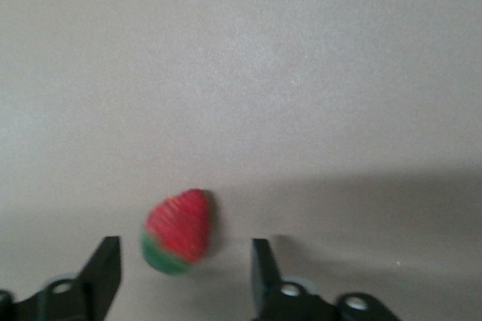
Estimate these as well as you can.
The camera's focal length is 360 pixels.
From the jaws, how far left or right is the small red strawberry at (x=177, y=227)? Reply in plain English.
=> About 0.006 m left, I think.
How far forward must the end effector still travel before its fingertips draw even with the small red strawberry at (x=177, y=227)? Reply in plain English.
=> Close to 0.010 m.
